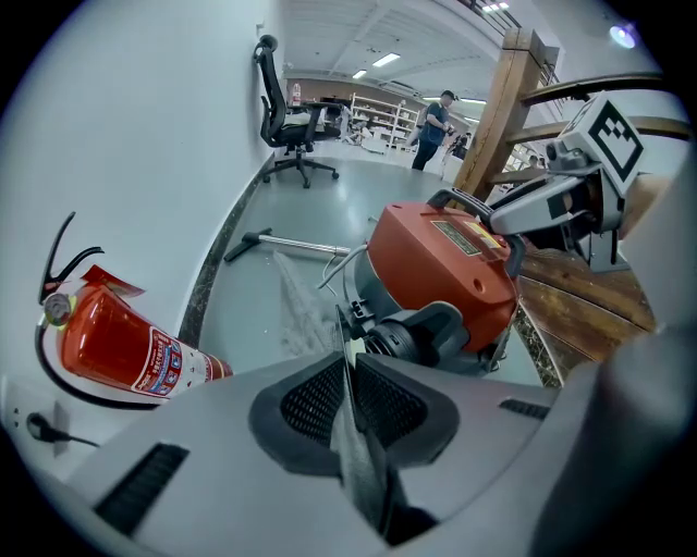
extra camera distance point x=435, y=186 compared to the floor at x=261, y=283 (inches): 51
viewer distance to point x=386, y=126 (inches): 152
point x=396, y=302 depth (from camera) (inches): 6
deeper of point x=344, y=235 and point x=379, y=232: point x=344, y=235
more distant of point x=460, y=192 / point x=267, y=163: point x=267, y=163
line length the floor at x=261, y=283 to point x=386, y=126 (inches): 228
